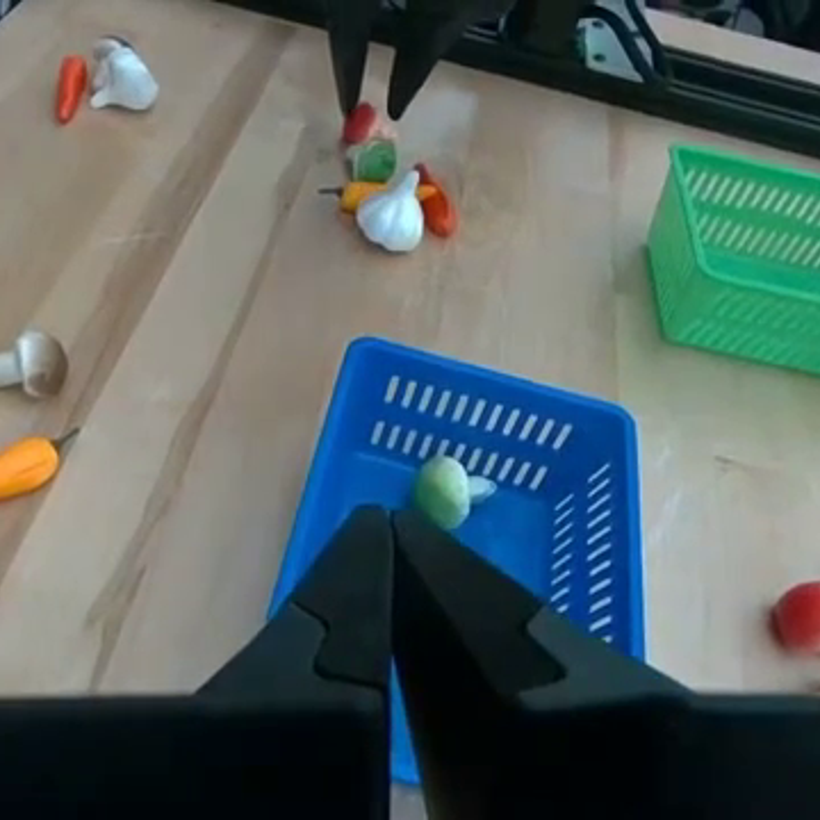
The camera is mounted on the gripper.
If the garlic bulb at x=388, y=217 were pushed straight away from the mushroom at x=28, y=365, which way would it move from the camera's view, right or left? Right
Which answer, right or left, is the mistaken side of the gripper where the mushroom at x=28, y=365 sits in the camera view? Right
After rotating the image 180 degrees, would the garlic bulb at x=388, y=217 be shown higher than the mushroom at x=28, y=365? No
